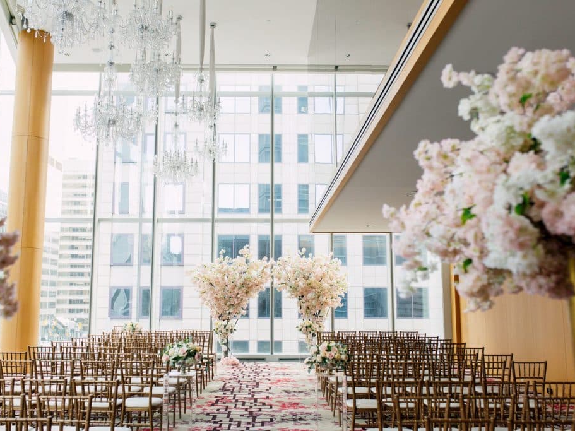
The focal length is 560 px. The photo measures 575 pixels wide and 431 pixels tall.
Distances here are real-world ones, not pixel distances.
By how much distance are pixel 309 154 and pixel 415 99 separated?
1038cm

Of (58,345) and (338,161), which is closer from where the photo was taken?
(338,161)

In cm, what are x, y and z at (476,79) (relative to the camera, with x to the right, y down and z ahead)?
(56, -40, 168)

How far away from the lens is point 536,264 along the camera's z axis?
1.41 meters

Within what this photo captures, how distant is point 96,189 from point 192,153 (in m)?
2.62

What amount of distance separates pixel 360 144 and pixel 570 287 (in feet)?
14.9

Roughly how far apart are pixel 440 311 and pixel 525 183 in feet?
41.8

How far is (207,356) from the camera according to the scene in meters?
9.46

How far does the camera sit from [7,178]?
13410mm

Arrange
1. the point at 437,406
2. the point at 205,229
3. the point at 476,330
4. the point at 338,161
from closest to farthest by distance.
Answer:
1. the point at 437,406
2. the point at 338,161
3. the point at 476,330
4. the point at 205,229

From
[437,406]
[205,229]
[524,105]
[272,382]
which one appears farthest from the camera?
[205,229]

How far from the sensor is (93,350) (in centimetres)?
791

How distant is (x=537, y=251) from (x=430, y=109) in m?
3.39

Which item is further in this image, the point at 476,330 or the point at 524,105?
the point at 476,330

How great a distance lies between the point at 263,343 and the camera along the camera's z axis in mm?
13959

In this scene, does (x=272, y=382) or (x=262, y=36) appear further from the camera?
(x=262, y=36)

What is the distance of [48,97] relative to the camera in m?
11.3

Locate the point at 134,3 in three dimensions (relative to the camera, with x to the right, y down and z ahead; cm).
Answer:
(-195, -271, 713)

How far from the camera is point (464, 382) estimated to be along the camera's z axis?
5.59 m

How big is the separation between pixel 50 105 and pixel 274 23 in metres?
5.18

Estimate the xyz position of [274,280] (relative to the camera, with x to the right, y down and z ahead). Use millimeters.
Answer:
(-293, 1499, 12958)

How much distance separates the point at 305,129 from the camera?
15.0m

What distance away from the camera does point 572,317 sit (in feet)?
5.06
